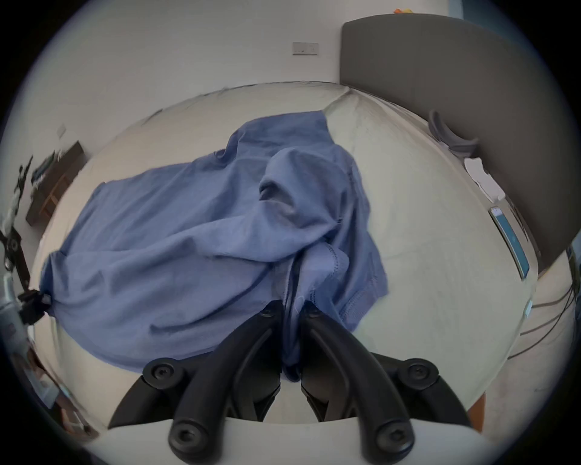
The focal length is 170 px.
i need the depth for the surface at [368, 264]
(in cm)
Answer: 14.4 centimetres
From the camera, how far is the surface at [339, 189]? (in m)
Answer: 0.175 metres
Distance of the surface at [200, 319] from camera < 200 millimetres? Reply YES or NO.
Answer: YES
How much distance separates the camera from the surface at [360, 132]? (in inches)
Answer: 12.2 inches
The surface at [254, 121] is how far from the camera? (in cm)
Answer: 25.0 centimetres
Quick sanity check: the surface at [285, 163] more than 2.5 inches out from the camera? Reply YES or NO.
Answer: YES
